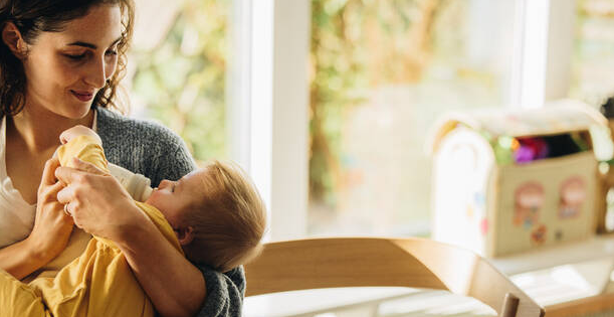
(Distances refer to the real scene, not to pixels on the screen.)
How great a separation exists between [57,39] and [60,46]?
12mm

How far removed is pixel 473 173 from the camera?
212 cm

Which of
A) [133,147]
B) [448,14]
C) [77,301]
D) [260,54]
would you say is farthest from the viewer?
[448,14]

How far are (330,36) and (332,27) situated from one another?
0.09 ft

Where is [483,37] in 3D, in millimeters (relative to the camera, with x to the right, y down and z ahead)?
(596, -407, 2472)

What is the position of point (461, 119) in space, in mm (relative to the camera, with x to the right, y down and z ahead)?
(447, -113, 2121)

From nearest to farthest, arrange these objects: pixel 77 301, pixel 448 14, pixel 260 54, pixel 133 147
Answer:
pixel 77 301 < pixel 133 147 < pixel 260 54 < pixel 448 14

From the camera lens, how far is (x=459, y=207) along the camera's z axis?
2.19m

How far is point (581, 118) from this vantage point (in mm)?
2220

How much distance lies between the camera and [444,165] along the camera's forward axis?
221 centimetres

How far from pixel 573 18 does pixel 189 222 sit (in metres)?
1.77

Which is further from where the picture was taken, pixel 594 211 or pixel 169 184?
pixel 594 211

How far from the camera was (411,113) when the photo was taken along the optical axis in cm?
238

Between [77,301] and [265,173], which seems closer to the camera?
[77,301]

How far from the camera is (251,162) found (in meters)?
2.03

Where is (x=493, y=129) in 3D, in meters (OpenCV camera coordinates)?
(0.53, -0.08, 2.07)

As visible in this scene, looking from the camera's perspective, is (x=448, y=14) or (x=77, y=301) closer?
(x=77, y=301)

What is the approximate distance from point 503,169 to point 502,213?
5.2 inches

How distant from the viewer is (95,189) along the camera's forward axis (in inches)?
41.5

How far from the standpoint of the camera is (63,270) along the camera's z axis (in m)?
1.11

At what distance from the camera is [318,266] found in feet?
4.89

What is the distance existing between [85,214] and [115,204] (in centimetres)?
5

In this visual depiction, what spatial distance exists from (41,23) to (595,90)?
2154 millimetres
